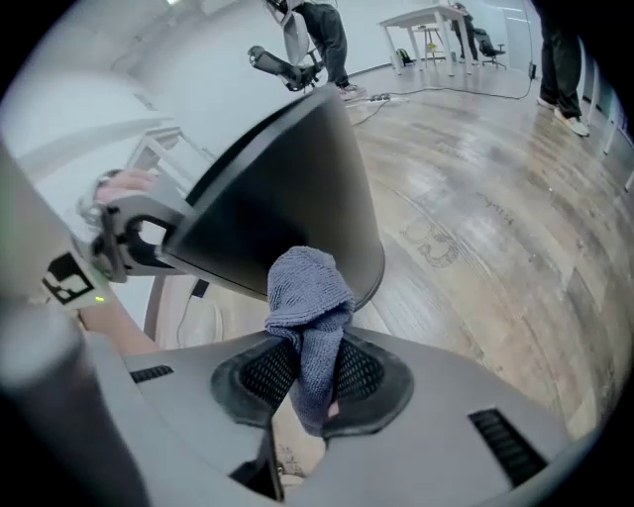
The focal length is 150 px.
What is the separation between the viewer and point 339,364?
0.267ft

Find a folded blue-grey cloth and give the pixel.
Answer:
[307,296]

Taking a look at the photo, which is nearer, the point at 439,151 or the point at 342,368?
the point at 342,368

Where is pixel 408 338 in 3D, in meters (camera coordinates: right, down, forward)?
(0.141, 0.132, 0.188)

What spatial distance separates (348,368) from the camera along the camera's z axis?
73 millimetres

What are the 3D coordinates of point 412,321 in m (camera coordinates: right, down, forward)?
(0.150, 0.108, 0.196)

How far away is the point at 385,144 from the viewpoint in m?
0.422

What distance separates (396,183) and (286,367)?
40.8 centimetres

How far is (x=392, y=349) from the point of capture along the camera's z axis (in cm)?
6.5

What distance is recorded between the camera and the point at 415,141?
36.9 cm

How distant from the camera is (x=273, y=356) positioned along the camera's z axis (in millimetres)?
68

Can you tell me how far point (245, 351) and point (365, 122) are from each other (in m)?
0.887

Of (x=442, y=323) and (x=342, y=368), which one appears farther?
(x=442, y=323)

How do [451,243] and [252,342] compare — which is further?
[451,243]

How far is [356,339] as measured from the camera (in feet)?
0.253

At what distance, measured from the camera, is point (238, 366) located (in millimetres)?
45

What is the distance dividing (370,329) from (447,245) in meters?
0.199

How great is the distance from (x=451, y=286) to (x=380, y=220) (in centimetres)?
18.4
